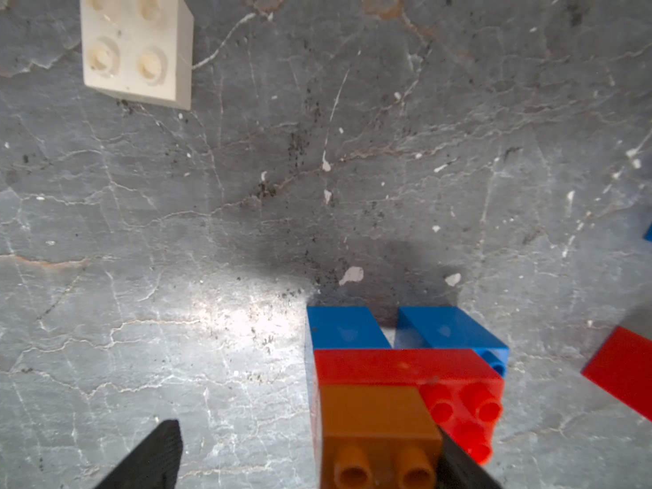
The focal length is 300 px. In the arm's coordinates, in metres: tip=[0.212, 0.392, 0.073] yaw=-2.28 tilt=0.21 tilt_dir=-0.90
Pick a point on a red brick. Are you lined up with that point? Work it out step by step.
Red brick: at (400, 368)
Spot straight below the gripper: (305, 435)
Offset right in the picture ≈ 0.034 m
Offset up in the picture ≈ 0.014 m
Picture right, in the arm's axes = (cos(yaw), sin(yaw)) = (cos(-2.28), sin(-2.28)) = (-0.651, -0.759)
Picture up, in the arm's axes = (-sin(yaw), cos(yaw)) = (0.759, -0.651)
Move = offset right · picture right + offset up · picture up = 0.034 · (-0.651, -0.759) + 0.014 · (0.759, -0.651) = (-0.012, -0.035) m
Goal = tip + move = (0.212, 0.392) + (-0.012, -0.035) = (0.200, 0.357) m
Distance to move = √((-0.012)² + (-0.035)²) = 0.037 m
Lined up (within 0.02 m)? 0.037 ≥ 0.02, so no
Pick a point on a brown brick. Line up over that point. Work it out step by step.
Brown brick: at (377, 433)
Spot straight below the gripper: (305, 435)
Offset right in the picture ≈ 0.017 m
Offset up in the picture ≈ 0.014 m
Picture right, in the arm's axes = (cos(yaw), sin(yaw)) = (cos(-2.28), sin(-2.28)) = (-0.651, -0.759)
Picture up, in the arm's axes = (-sin(yaw), cos(yaw)) = (0.759, -0.651)
Move = offset right · picture right + offset up · picture up = 0.017 · (-0.651, -0.759) + 0.014 · (0.759, -0.651) = (0.000, -0.022) m
Goal = tip + move = (0.212, 0.392) + (0.000, -0.022) = (0.212, 0.370) m
Distance to move = √(0.000² + (-0.022)²) = 0.022 m
Lined up before the move (within 0.02 m)? 0.022 ≥ 0.02, so no
